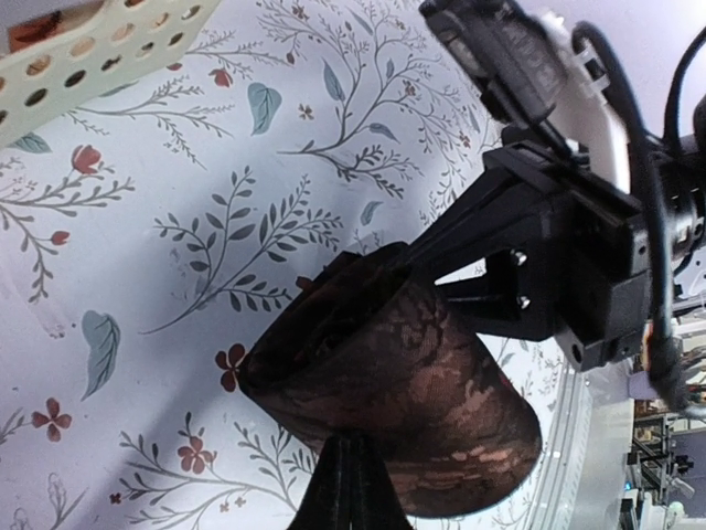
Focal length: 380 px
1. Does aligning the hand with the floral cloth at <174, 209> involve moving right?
nope
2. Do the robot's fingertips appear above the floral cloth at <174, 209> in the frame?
nope
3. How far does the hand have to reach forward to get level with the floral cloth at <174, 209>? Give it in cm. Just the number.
6.2
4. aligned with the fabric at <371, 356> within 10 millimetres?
nope
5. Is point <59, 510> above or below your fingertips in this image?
below
